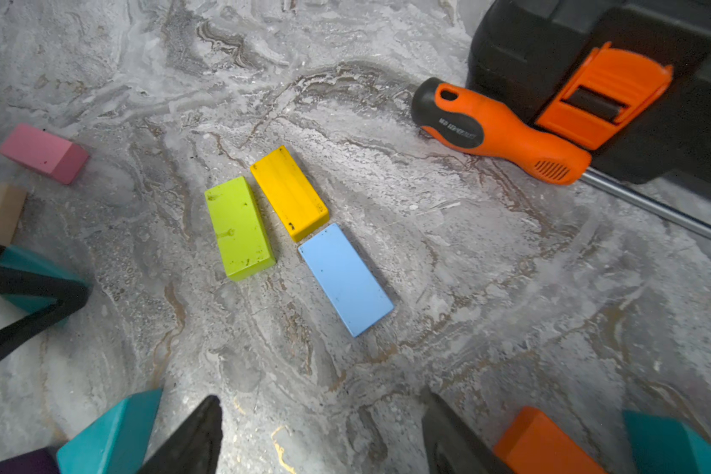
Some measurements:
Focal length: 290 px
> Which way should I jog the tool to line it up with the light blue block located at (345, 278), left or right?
right
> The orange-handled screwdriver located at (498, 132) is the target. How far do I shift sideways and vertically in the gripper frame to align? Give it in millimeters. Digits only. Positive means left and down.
(-106, -70)
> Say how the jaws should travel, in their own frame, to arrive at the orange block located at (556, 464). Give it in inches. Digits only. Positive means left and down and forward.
(-4.2, 2.1, 0.6)
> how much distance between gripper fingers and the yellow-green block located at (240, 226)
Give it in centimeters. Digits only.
12.2
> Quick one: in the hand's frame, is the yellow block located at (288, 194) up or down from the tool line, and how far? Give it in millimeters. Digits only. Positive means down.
-33
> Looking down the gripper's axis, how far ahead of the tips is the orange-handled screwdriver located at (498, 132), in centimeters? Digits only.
12.5
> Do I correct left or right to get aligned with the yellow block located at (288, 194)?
left
